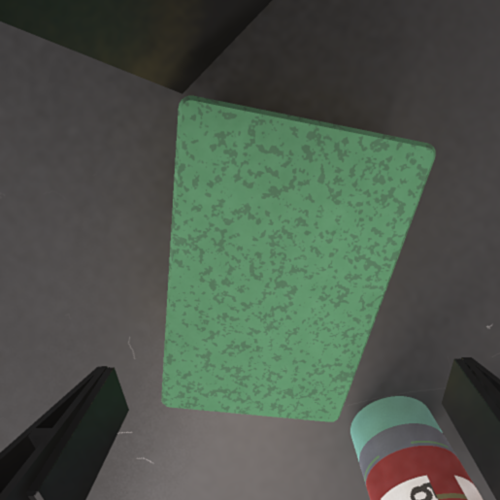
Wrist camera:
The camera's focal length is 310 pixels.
How much farther forward along the gripper's axis is the sponge at (280, 256) than the fingertips? 1.6 centimeters.
Up or down, and how much, to bring the fingers in line with the sponge at (280, 256) in the wrist camera picture? 3.0 centimeters up.
how much distance between gripper fingers and the spot at (316, 25) 10.3 centimeters.
Measure the sideways offset of the spot at (372, 92) from the jaws. 2.9 centimeters right.
To aim the TCP right at the spot at (372, 92), is that up or down in the image? Up.
How far left or right of the fingertips is the spot at (421, 368)? 6.7 centimeters right.
